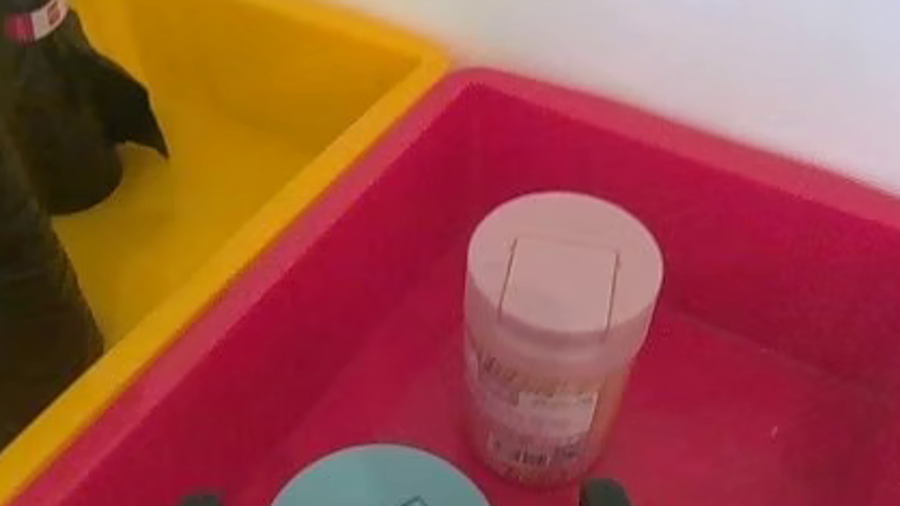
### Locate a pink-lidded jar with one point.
x=558, y=334

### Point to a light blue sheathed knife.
There isn't a light blue sheathed knife in this view.

